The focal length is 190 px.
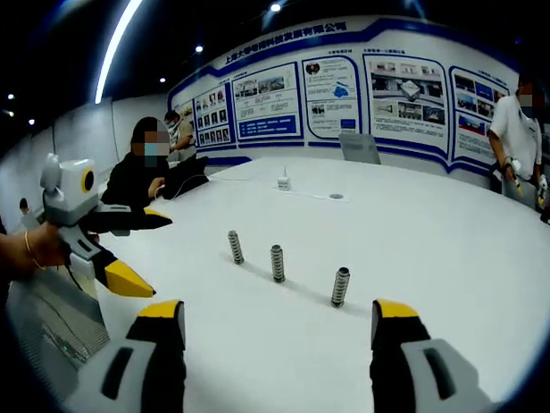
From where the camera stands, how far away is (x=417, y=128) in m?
1.453

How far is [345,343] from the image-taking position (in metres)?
0.149

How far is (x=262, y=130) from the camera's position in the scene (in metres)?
2.627

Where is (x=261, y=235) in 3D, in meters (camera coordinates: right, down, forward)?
(-0.028, 0.058, 0.371)

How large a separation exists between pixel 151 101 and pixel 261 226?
5.031 meters

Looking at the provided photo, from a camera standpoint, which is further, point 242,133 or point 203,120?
point 203,120

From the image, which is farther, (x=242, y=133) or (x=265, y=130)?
(x=242, y=133)

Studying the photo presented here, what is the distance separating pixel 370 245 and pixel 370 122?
78.08 inches

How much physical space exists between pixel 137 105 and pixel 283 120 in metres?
3.713

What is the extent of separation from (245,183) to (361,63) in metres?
2.005

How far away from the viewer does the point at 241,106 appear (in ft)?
8.669

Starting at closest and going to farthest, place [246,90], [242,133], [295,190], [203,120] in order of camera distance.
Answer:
1. [295,190]
2. [246,90]
3. [242,133]
4. [203,120]

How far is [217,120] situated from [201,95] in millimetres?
731

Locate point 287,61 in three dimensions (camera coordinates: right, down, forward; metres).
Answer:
(0.156, -1.917, 1.927)

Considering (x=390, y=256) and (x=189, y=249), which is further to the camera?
(x=189, y=249)

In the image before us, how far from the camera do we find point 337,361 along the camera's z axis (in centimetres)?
13.1

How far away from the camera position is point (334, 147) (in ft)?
7.064

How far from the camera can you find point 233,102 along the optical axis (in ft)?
8.826

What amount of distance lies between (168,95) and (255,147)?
324.2cm

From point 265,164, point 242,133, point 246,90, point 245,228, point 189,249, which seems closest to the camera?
point 189,249

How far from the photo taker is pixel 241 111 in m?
2.677

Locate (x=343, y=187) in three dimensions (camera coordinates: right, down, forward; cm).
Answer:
(22.7, -6.5, 59.6)

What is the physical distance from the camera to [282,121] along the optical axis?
7.824 ft
